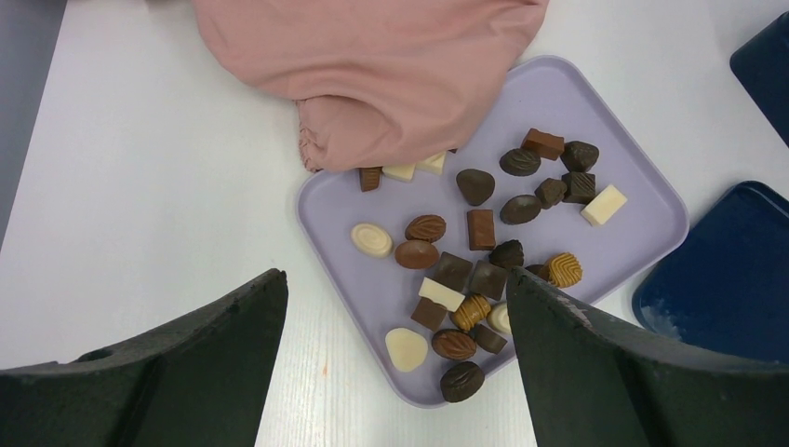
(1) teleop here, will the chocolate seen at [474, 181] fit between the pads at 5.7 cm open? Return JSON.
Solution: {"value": true}
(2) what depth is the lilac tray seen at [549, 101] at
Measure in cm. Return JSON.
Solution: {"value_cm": 39.3}
